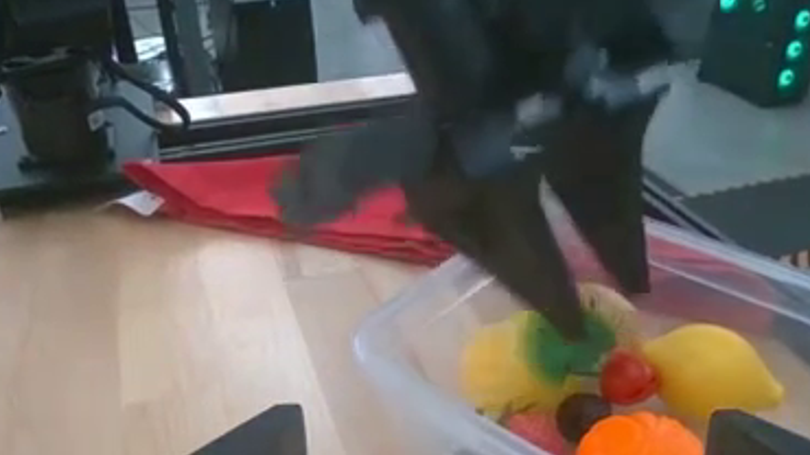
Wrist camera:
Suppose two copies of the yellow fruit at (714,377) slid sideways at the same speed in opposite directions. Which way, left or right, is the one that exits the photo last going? left
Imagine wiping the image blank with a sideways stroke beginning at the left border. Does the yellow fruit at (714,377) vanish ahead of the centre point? no
